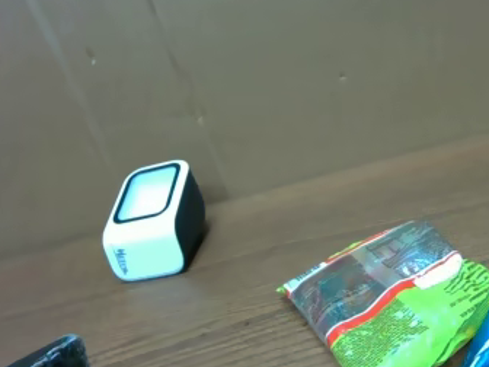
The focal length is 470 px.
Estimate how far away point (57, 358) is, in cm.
8.4
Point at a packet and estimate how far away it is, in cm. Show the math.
Pixel: (395, 299)
Edge pixels: (329, 347), (460, 255)
Span in the image = sqrt((460 - 329)^2 + (347 - 255)^2) = 160 px
Physical span ≈ 12.0 cm
Distance from the camera = focal length * physical span / span in the image = 470 * 12.0 / 160 = 35.2 cm
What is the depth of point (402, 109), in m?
0.601
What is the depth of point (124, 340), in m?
0.434
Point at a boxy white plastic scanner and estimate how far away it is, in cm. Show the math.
Pixel: (154, 227)
Edge pixels: (105, 231), (204, 211)
Span in the image = sqrt((204 - 105)^2 + (231 - 211)^2) = 101 px
Physical span ≈ 11.3 cm
Distance from the camera = focal length * physical span / span in the image = 470 * 11.3 / 101 = 52.6 cm
